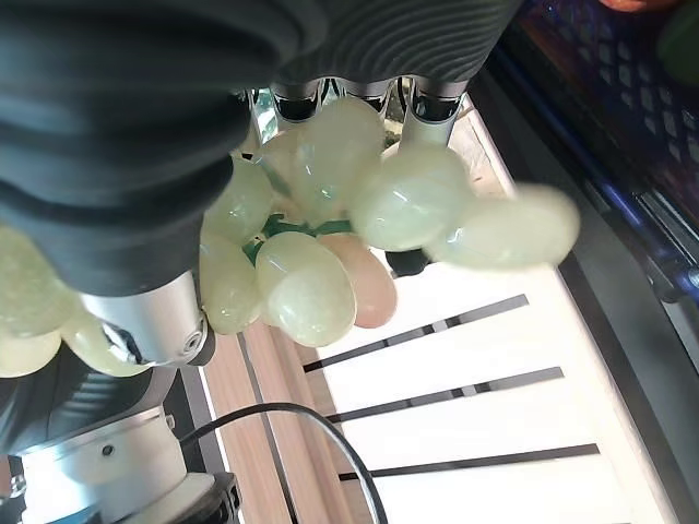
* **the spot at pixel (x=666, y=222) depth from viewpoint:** 25.7 centimetres
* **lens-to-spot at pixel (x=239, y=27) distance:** 3.6 centimetres
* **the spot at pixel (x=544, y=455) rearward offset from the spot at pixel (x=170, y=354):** 24.4 centimetres
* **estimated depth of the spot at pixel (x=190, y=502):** 17.7 centimetres
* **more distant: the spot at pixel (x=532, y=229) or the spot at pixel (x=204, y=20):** the spot at pixel (x=532, y=229)
